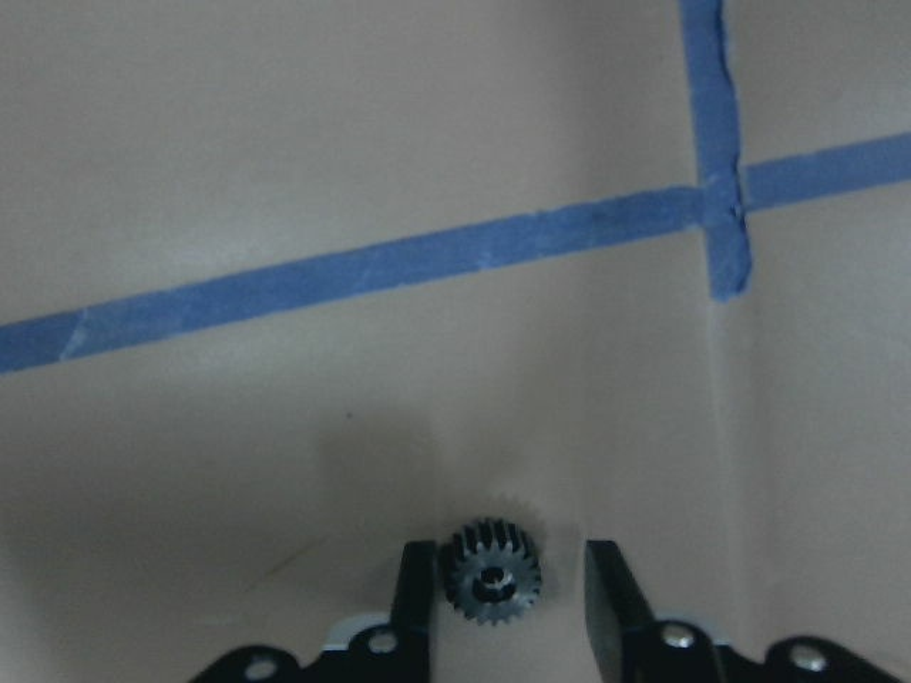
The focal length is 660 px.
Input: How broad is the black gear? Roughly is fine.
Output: roughly 2 cm
